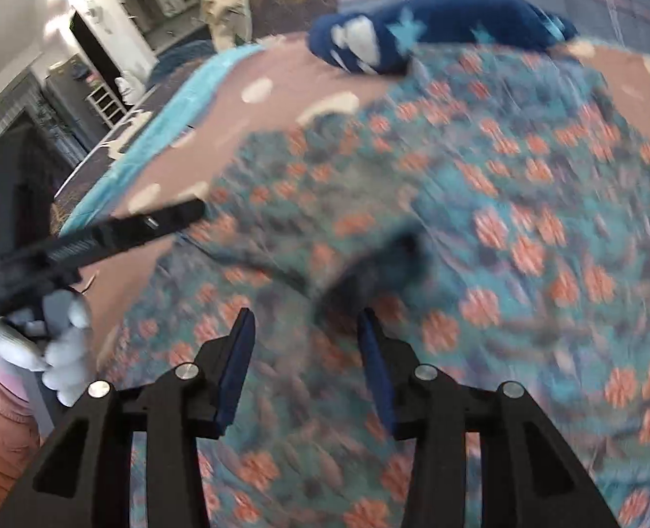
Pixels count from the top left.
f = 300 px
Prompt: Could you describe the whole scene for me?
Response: A black two-fingered gripper is held open over a teal fabric item with coral flowers, spread on a brownish-pink surface with pale spots. A rolled navy cloth with star shapes lies at the top, and another black device with a pale grey gloved or robotic hand is at the left. The background looks like a room, seen at a tilt.

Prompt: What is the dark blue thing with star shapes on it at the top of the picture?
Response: A rolled or bundled cloth

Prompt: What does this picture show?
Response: It shows a black gripper reaching toward a teal, flower-patterned piece of fabric laid out on a spotted brownish-pink surface.

Prompt: What depth would a depth sensor at the camera report for the point at x=423, y=225 in centimetres? Number only.
Response: 16.1

Prompt: how far is it the point at x=319, y=77 to the cloth at x=501, y=231
Report lengths in centimetres. Number only.
Response: 37.3

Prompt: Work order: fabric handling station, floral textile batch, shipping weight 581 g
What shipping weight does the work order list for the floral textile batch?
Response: 581 g

Prompt: What is the distance between the camera and the cloth at x=501, y=231 in centimetres? Number only.
Response: 14.3

